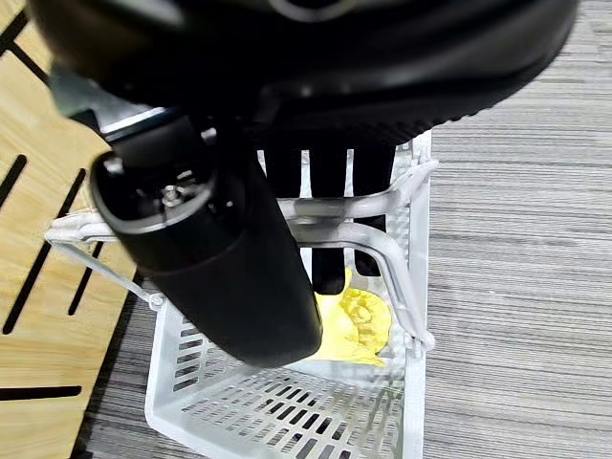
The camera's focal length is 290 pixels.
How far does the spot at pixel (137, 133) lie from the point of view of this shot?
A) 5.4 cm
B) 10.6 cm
A
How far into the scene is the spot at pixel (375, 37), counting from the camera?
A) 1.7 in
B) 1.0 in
A
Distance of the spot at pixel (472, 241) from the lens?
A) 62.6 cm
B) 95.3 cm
A
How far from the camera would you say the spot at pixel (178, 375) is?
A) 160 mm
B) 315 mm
B
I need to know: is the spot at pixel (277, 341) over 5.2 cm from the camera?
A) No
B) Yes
B
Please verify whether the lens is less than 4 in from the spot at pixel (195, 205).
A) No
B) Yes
B
